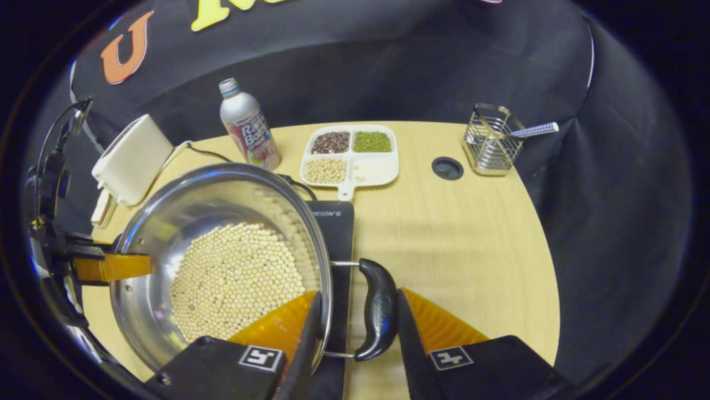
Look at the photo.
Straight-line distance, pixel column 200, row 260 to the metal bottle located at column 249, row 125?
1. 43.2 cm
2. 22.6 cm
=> 2.
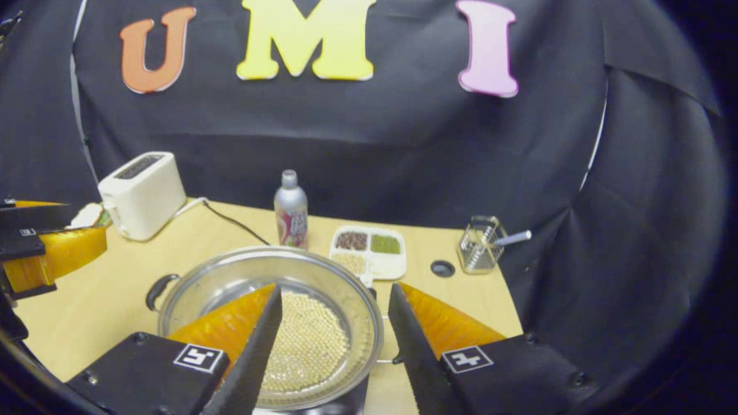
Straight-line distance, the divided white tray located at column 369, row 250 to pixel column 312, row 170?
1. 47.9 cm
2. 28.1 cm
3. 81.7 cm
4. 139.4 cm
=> 2.
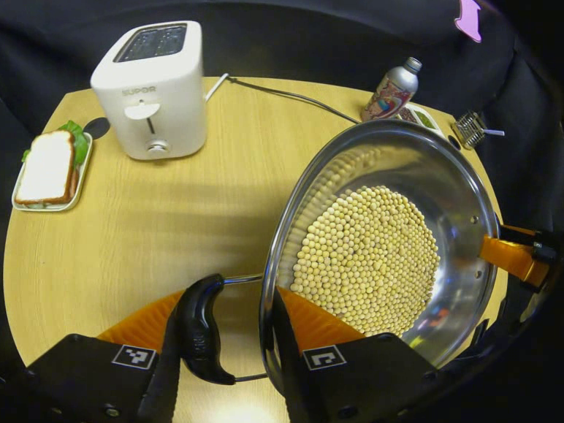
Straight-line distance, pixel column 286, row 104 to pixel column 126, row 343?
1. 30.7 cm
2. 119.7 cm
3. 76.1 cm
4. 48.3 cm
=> 1.
